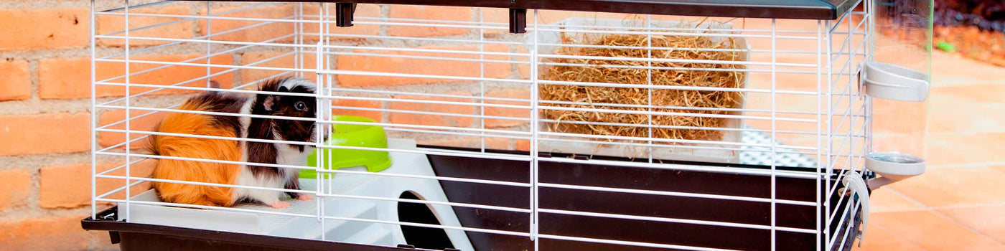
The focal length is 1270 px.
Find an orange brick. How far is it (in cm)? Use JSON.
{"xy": [80, 77], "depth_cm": 163.9}
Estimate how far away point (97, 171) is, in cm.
168.2
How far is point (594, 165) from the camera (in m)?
1.691
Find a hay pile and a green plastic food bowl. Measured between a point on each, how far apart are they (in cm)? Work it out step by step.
Hay pile: pixel (641, 79), depth ≈ 170.3 cm
Green plastic food bowl: pixel (353, 140), depth ≈ 159.4 cm
Gap in the image plane ≈ 38.4 cm
Depth gap = 170.3 - 159.4 = 10.9 cm
Total distance = √(gap in the image plane² + depth gap²) = √(38.4² + 10.9²) = 39.9 cm
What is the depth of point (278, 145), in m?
1.499
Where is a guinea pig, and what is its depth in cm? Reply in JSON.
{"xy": [237, 145], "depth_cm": 149.5}
